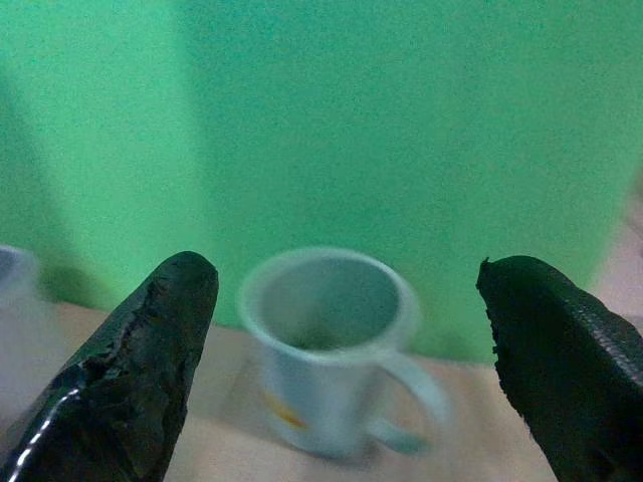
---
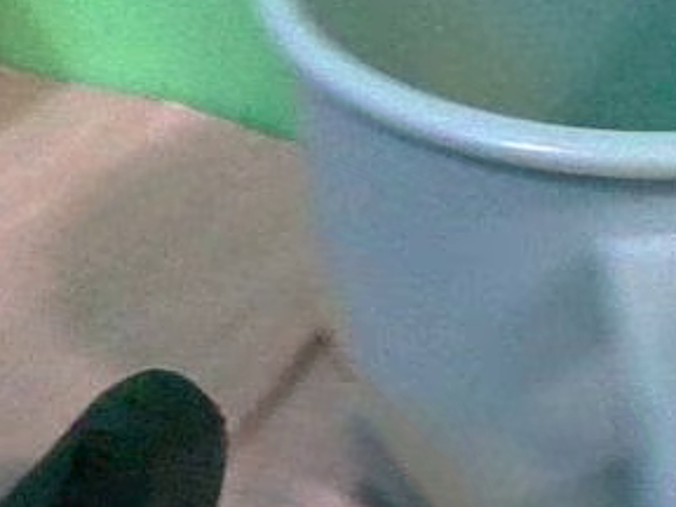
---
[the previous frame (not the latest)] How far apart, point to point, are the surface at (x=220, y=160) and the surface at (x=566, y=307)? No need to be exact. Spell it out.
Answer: twenty centimetres
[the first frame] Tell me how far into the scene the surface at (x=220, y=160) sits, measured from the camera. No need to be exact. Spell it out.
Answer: twenty-four centimetres
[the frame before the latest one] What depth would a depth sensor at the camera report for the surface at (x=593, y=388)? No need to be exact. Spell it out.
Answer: six centimetres
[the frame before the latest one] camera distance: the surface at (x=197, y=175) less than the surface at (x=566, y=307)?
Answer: no
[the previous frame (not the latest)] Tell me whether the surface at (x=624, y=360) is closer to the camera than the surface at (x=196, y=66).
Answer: yes
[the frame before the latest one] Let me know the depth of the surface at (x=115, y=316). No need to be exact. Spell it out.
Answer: seven centimetres
